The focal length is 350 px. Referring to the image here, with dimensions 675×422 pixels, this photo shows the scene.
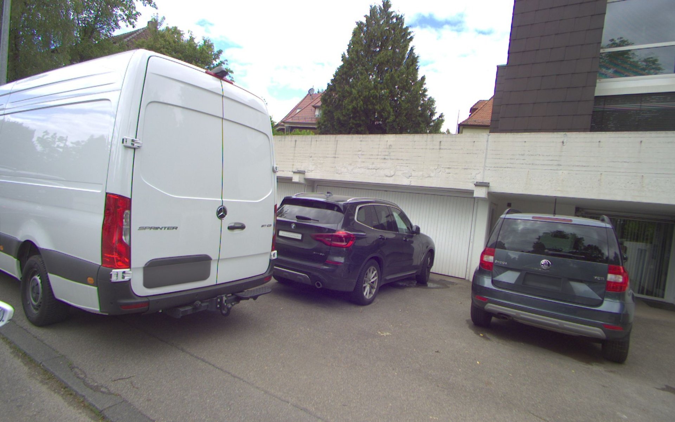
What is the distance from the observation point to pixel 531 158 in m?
7.65

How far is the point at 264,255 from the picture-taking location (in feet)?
13.4

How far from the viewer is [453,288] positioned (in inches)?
303

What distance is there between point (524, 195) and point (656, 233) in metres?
5.53

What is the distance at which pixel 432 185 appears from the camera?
8.76 m

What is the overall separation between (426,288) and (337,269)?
10.8ft

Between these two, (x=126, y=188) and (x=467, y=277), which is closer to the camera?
(x=126, y=188)

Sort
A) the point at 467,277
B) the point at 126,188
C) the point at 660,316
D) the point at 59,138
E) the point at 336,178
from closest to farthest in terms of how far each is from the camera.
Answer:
1. the point at 126,188
2. the point at 59,138
3. the point at 660,316
4. the point at 467,277
5. the point at 336,178

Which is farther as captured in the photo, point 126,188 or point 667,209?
point 667,209

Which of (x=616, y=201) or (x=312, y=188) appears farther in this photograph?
(x=312, y=188)

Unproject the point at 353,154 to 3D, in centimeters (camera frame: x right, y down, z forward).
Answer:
(42, -183, 994)

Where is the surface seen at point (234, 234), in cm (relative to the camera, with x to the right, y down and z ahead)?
(-108, 13, 361)

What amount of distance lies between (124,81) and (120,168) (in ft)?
2.33

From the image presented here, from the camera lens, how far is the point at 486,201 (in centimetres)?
859

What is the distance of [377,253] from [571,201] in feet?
17.5

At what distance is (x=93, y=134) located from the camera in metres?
2.95

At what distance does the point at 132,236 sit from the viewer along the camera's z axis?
278 cm

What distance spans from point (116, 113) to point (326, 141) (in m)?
7.89

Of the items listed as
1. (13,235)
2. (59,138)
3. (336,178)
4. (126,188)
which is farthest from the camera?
(336,178)

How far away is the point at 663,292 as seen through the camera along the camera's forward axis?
28.7 ft

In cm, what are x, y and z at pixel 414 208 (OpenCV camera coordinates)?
(210, -32, 964)

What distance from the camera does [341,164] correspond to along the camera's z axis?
10170 mm

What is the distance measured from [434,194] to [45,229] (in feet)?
26.7
